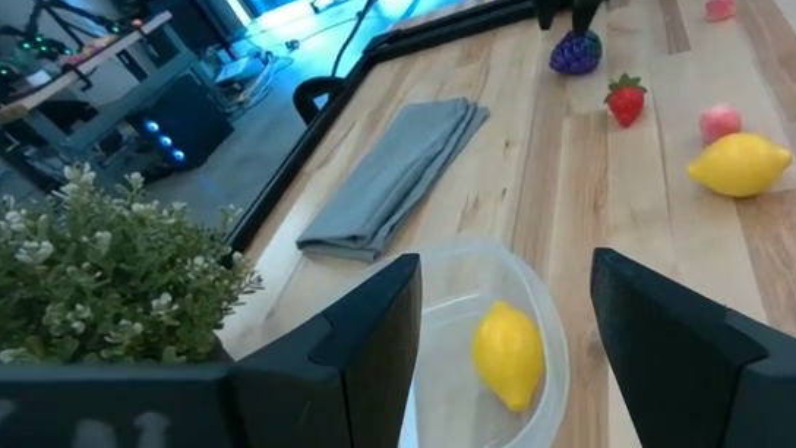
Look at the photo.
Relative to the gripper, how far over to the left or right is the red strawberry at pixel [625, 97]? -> right by 141mm
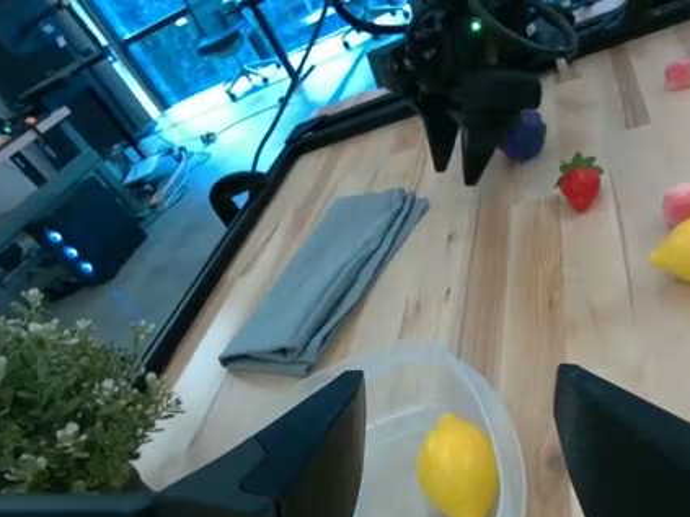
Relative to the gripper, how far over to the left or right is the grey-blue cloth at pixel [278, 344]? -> left by 119mm
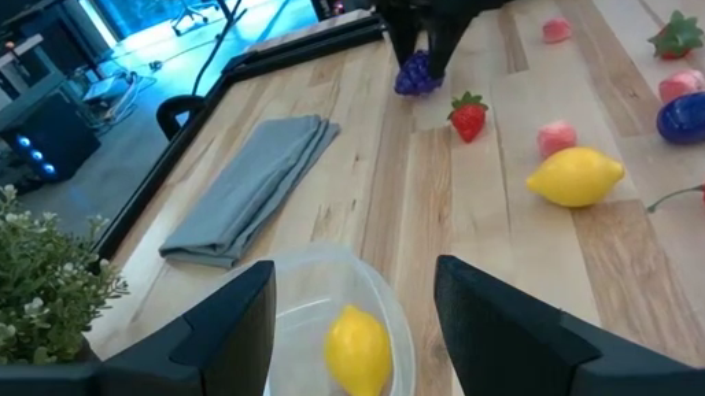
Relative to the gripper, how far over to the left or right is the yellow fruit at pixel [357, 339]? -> right by 17mm
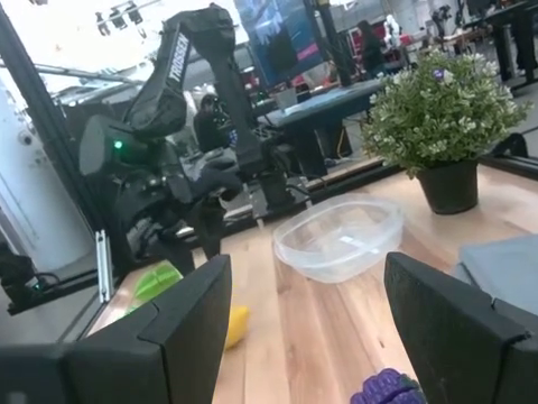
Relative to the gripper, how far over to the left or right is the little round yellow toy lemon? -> left by 52mm
